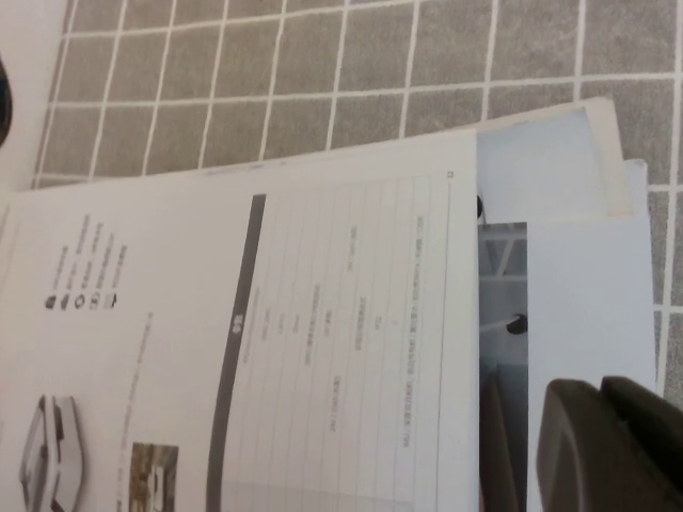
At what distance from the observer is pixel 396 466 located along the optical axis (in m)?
0.276

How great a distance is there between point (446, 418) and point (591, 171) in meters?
0.132

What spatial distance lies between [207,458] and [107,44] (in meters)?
0.304

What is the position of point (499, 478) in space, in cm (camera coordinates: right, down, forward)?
(7.0, 9.3, 28.2)

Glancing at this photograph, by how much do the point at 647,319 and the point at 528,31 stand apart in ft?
0.524

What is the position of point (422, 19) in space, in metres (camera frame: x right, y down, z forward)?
(0.048, -0.139, 0.366)

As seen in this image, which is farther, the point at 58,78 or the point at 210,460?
the point at 58,78

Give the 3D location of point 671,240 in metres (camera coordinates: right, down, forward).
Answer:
(0.148, -0.011, 0.287)

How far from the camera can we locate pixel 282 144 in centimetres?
38.5

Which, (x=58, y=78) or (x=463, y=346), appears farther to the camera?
(x=58, y=78)

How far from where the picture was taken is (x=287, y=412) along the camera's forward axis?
0.991ft

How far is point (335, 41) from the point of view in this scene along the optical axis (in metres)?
0.387

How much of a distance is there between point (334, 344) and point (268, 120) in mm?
159

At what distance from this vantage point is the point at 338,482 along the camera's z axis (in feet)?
0.933

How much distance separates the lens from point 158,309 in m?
0.355

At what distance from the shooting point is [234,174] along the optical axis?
0.376m

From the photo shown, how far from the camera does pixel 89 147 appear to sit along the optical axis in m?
0.442

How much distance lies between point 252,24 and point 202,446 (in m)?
0.264

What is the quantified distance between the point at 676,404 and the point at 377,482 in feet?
0.426

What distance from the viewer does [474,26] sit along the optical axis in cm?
35.2

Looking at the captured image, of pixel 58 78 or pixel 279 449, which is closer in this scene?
pixel 279 449
